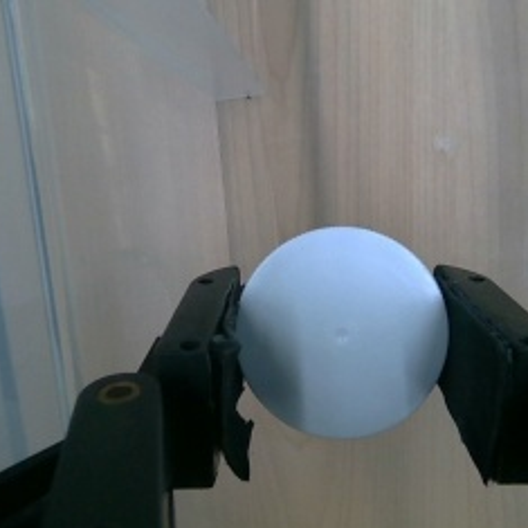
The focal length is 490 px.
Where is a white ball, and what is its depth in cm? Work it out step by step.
Position in the image: (340, 320)
Edges: (342, 228), (342, 437)
Size in the image = 437 - 228 = 209 px
Real size ≈ 3.8 cm
Distance = focal length · real size / size in the image = 490 · 3.8 / 209 = 8.9 cm
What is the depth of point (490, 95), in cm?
14.3
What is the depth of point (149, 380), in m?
0.071
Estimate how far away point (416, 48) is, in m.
0.143
